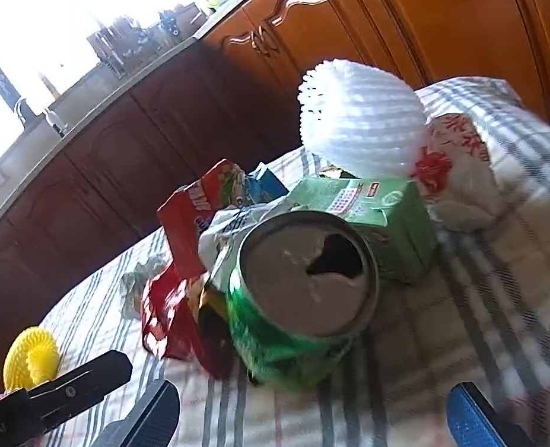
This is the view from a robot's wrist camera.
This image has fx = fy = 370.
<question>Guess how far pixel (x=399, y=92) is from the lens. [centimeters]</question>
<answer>17.7 cm.</answer>
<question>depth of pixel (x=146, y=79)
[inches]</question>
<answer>54.0 in.</answer>
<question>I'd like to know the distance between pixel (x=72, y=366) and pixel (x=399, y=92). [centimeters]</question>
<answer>43.0 cm.</answer>
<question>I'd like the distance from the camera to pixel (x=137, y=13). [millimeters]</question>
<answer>1611 mm.</answer>
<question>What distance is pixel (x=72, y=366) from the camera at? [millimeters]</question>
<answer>366 mm.</answer>
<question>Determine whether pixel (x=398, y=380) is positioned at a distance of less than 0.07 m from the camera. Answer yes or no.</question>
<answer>No.</answer>
